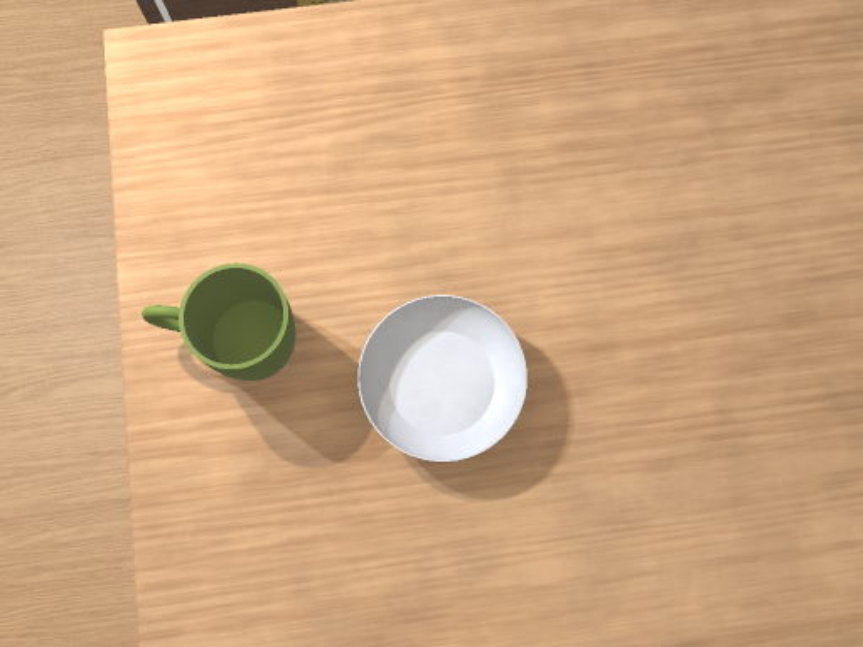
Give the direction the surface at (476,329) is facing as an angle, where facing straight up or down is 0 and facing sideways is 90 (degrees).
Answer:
35
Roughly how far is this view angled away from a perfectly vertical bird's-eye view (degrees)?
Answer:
14
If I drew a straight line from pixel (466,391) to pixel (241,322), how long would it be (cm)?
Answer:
20.1
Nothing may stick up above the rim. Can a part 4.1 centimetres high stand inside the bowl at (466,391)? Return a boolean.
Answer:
False
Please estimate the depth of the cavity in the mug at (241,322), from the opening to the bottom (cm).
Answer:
7.9
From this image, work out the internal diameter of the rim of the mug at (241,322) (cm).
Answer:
7.7
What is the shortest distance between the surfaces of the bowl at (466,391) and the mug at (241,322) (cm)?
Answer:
5.7
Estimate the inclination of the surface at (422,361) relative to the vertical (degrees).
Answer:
90
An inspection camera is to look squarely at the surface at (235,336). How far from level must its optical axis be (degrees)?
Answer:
90
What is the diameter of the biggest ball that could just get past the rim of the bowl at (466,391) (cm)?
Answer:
13.5
